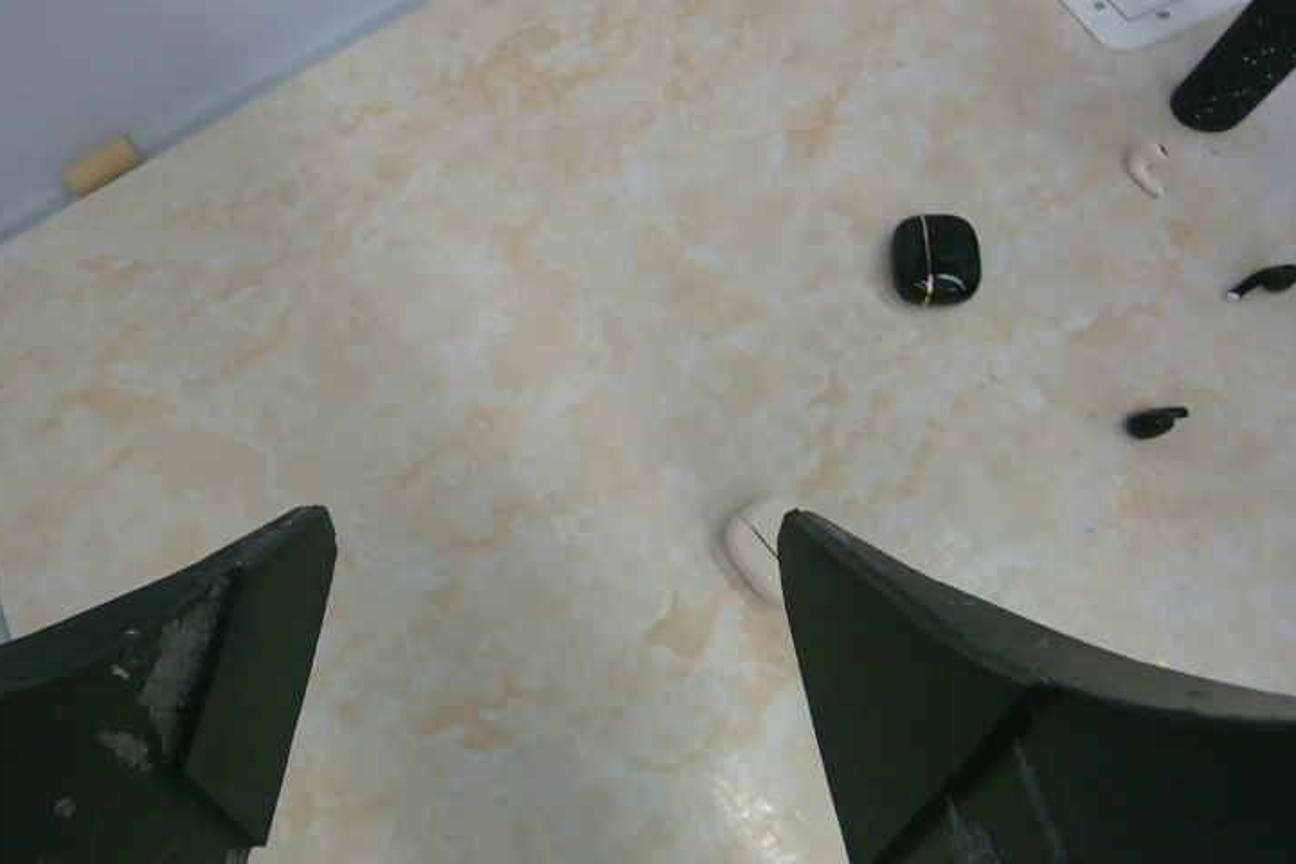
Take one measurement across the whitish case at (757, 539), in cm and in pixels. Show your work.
Actual size ≈ 4.4 cm
Opposite edges: (749, 585), (766, 496)
Size in pixels = √((766 − 749)² + (585 − 496)²) = 91 px
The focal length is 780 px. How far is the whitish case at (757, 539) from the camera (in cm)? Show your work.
Distance from the camera = focal length × actual size ÷ size in pixels = 780 × 4.4 ÷ 91 = 37.7 cm
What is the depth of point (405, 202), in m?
0.50
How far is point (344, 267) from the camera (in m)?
0.49
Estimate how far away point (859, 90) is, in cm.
48.3
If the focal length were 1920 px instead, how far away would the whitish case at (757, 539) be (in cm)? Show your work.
Distance from the camera = focal length × actual size ÷ size in pixels = 1920 × 4.4 ÷ 91 = 92.8 cm
